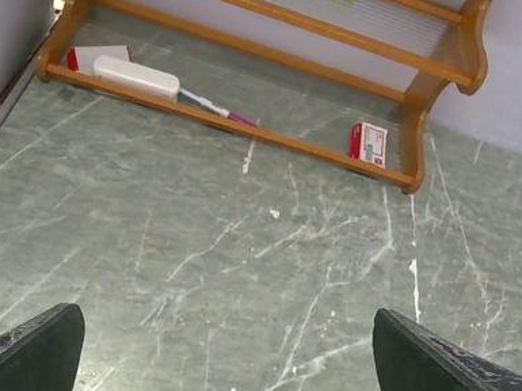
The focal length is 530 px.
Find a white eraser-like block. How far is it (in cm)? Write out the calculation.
Pixel: (133, 75)
Edges: (93, 63), (178, 89)
Size in pixels = √((178 − 93)² + (89 − 63)²) = 89 px
Real size ≈ 10.3 cm
Depth = focal length × real size ÷ size in pixels = 530 × 10.3 ÷ 89 = 61.3 cm
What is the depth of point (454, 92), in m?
0.77
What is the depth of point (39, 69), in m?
0.62
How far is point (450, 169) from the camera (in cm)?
75.1
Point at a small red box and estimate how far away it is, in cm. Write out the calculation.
Pixel: (369, 136)
Edges: (351, 142), (385, 145)
Size in pixels = √((385 − 351)² + (145 − 142)²) = 34 px
Real size ≈ 4.5 cm
Depth = focal length × real size ÷ size in pixels = 530 × 4.5 ÷ 34 = 70.1 cm
